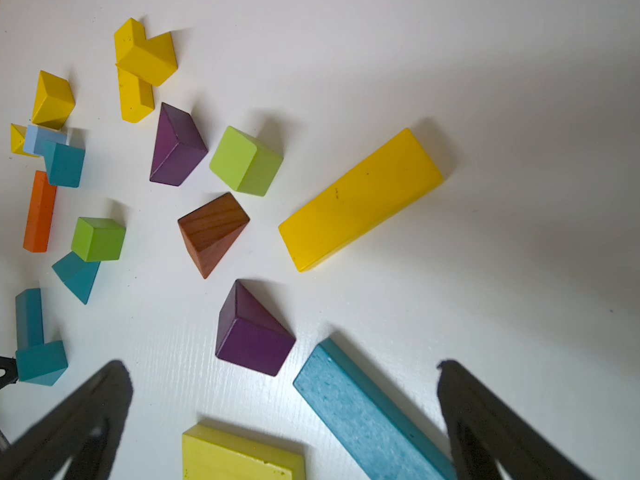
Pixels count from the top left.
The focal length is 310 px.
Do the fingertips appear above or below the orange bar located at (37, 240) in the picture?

below

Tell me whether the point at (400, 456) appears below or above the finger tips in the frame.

below

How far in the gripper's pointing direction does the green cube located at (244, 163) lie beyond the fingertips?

0.115 m

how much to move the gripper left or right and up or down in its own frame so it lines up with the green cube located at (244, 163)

left 0.021 m; up 0.024 m

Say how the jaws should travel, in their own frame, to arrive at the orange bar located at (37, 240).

left 0.280 m; down 0.108 m; forward 0.238 m

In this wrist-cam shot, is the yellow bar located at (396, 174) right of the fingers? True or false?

true

